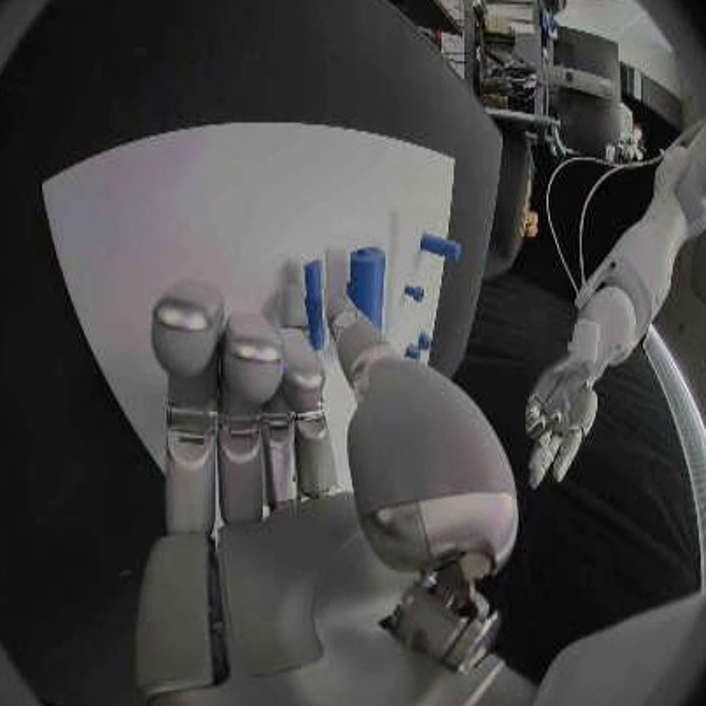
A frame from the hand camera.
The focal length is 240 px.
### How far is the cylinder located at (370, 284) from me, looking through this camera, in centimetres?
15.5 centimetres

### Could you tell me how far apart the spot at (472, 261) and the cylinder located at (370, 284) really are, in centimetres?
44.4 centimetres

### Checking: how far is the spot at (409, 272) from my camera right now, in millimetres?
250 millimetres

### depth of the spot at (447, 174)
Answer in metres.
0.266 metres

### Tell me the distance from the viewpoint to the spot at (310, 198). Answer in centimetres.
13.1 centimetres

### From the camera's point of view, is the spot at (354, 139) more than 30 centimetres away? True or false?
false

